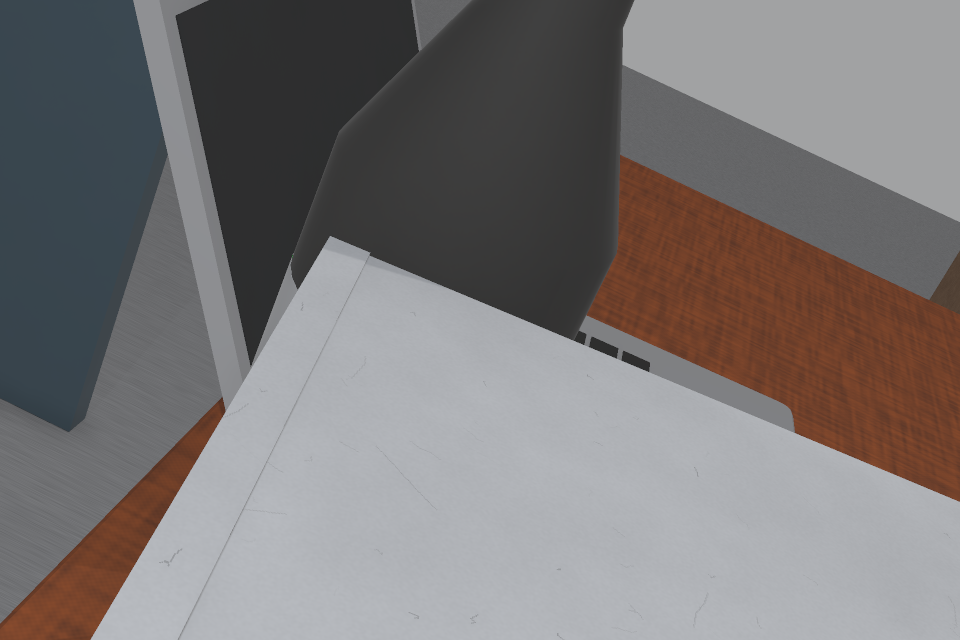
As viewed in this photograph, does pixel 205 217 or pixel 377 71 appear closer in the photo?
pixel 205 217

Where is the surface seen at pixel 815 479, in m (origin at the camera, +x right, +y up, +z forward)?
(0.073, -0.035, 0.287)

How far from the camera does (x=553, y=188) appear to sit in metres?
0.30

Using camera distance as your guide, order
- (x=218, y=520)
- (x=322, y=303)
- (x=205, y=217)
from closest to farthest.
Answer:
(x=218, y=520) → (x=322, y=303) → (x=205, y=217)

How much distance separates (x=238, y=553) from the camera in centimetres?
19.1

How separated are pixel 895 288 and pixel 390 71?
583 mm

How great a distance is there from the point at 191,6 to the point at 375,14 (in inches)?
8.52

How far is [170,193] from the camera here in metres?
2.42

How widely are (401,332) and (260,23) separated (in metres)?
0.23

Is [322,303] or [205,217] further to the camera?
[205,217]

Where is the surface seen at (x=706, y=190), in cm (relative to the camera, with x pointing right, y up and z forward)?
(65.2, 37.3, 380.4)

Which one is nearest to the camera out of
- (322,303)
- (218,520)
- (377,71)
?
(218,520)

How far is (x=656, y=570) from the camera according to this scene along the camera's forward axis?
0.23 m

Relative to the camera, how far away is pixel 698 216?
102.9 cm

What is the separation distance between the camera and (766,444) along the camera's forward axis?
29.2cm

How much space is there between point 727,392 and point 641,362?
5.3 cm

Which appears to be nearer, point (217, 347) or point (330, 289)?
point (330, 289)

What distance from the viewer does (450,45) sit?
1.004ft

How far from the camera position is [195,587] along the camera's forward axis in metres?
0.18

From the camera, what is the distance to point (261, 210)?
0.45m

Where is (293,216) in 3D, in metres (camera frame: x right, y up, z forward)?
(-0.069, 0.038, 0.486)

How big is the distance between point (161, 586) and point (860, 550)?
0.490 feet

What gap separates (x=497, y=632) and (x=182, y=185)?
0.24 metres
